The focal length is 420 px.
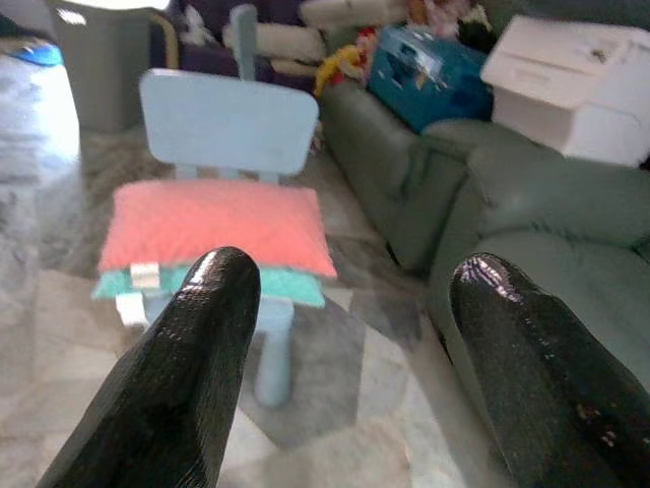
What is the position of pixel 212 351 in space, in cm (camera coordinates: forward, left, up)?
(6.6, 1.9, -1.8)

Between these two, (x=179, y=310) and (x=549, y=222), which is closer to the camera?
(x=179, y=310)

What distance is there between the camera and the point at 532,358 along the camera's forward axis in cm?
6.8

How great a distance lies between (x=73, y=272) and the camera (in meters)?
1.232

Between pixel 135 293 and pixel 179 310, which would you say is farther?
pixel 135 293

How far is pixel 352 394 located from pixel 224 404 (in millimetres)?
1073

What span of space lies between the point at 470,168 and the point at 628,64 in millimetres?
403

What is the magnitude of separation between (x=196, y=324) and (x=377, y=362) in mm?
1175

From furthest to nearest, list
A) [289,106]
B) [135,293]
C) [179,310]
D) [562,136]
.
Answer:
1. [562,136]
2. [289,106]
3. [135,293]
4. [179,310]

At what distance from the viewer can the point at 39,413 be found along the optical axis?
0.895m

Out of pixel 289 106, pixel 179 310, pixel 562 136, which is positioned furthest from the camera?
pixel 562 136

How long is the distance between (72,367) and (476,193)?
108.3 centimetres

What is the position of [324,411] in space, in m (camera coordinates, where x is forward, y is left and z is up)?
(1.026, 0.014, -0.423)

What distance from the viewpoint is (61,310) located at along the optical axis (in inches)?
43.90

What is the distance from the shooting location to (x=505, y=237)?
3.146ft

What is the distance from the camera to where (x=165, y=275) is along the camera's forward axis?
2.556 feet

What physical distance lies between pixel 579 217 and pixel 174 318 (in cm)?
115.3

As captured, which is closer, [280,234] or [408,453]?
[280,234]

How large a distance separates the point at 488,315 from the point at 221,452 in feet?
0.195

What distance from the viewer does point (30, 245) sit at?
1.293 m

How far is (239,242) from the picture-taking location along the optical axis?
0.790 metres

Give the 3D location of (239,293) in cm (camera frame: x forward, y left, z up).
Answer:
(8.4, 1.9, -1.1)

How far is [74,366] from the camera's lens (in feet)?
3.255
